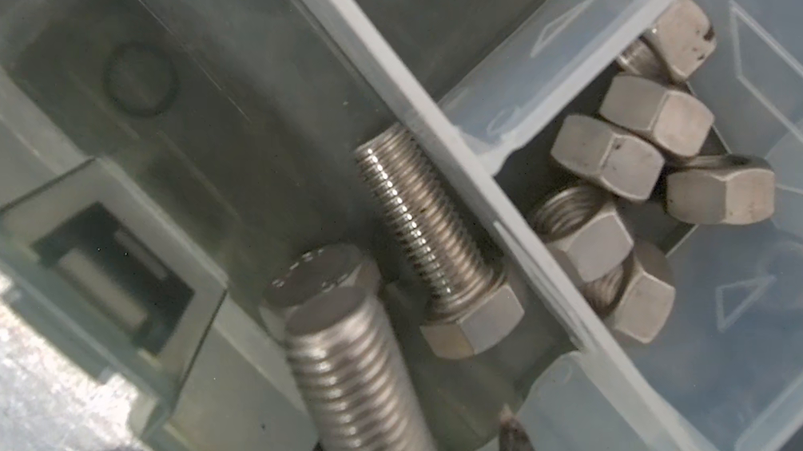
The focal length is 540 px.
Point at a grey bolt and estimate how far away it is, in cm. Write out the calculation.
Location: (475, 314)
Edges: (361, 147), (493, 345)
Apparent size = √((493 - 361)² + (345 - 147)²) = 238 px
Real size ≈ 5.0 cm
Depth = focal length · real size / apparent size = 540 · 5.0 / 238 = 11.3 cm
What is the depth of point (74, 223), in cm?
9.7
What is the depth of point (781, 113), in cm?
11.7
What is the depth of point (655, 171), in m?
0.12
